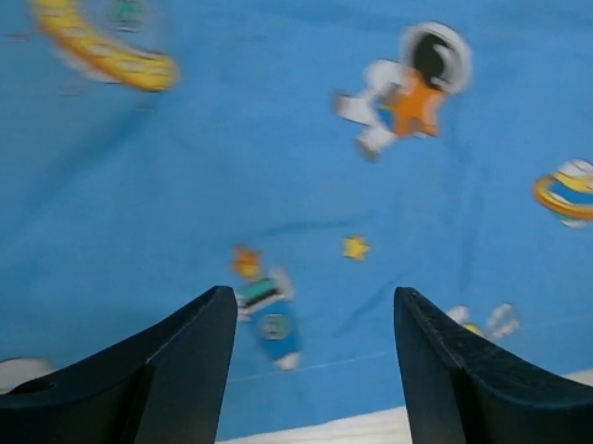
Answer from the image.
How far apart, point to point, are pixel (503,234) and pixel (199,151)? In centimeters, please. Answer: About 15.6 cm.
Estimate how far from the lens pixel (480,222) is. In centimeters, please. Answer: About 24.1 cm.
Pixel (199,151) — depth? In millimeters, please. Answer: About 204 mm.
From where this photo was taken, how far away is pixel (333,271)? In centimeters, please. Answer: About 21.9 cm.
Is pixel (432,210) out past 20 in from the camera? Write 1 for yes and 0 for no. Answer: 0
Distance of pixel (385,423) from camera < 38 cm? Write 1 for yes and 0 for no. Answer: 1
